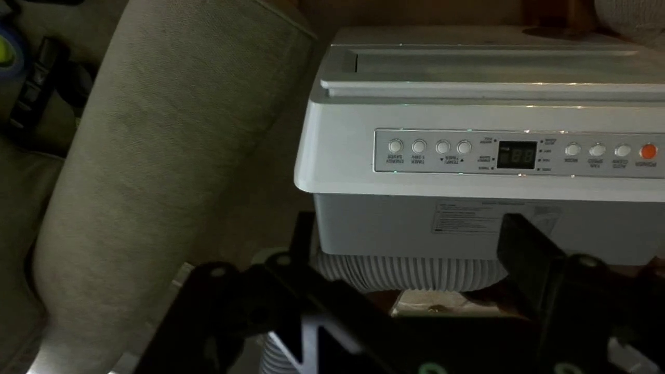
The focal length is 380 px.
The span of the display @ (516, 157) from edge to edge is 4 cm.
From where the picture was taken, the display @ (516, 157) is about 41 cm away.
